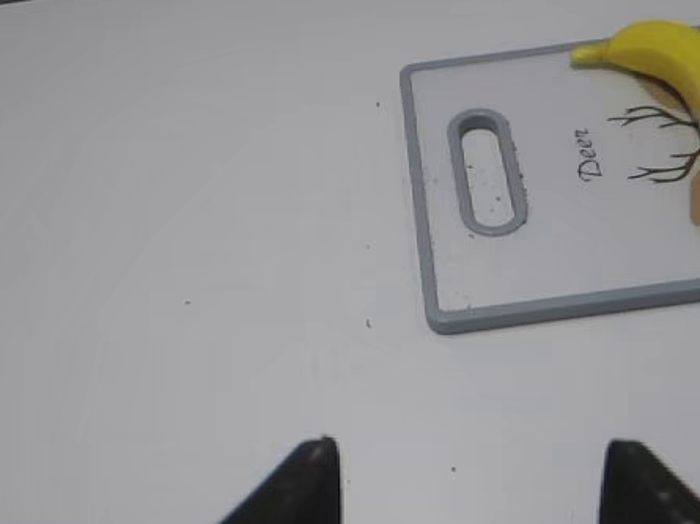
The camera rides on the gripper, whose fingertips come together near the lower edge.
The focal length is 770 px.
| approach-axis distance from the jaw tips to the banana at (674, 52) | 16.5 inches |
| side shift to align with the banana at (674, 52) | 5.3 inches right |
